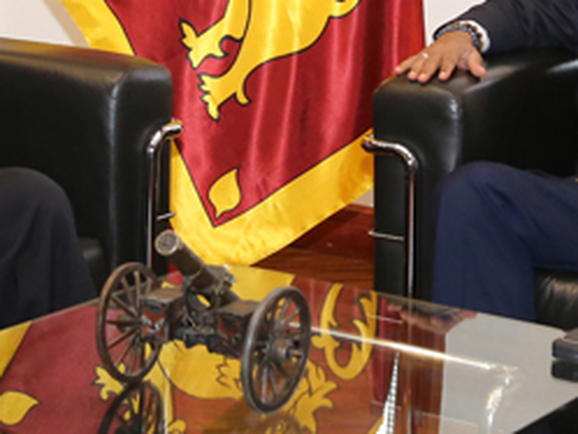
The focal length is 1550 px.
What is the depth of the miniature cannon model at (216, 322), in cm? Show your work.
Endpoints: (99, 296), (310, 342)
Real size ≈ 28.9 cm
Apparent size = √((310 - 99)² + (342 - 296)²) = 216 px
Distance = focal length · real size / apparent size = 1550 · 28.9 / 216 = 207.4 cm
